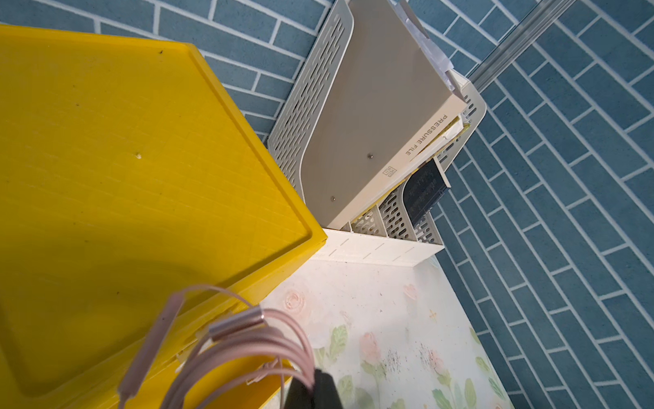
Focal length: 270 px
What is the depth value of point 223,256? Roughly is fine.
16 cm
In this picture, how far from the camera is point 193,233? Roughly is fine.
16 cm
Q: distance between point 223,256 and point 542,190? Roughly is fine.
67 cm
